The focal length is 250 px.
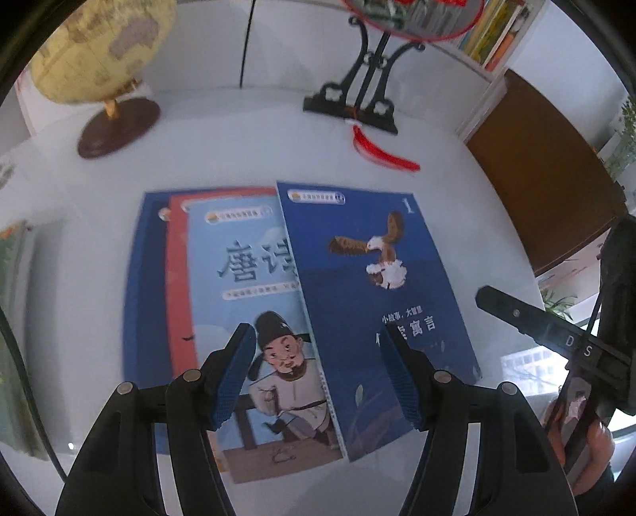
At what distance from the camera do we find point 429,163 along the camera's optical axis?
0.34 metres

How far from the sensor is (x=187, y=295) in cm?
15.6

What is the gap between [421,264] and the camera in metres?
0.23

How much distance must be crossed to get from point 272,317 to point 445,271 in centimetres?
18.6

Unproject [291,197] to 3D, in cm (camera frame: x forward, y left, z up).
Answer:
(20.2, 2.0, 5.7)

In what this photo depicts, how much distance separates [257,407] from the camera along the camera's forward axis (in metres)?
0.13

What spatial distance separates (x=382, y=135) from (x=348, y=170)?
12.8 centimetres

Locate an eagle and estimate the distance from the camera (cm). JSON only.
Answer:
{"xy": [389, 272], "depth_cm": 20.4}

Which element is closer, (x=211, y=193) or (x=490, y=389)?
(x=490, y=389)

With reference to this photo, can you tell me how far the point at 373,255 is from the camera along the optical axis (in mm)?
207

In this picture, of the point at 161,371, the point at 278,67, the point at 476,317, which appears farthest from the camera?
the point at 278,67

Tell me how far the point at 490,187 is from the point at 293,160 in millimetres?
395

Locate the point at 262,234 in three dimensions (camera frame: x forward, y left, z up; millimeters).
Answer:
(186, 41, 24)

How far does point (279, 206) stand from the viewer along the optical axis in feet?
0.66

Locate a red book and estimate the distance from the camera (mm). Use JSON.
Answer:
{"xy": [177, 278], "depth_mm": 160}

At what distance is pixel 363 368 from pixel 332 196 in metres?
0.15

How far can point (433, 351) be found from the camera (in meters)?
0.19

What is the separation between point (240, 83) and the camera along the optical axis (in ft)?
1.02

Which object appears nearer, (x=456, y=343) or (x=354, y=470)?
(x=354, y=470)

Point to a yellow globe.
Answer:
[98,51]
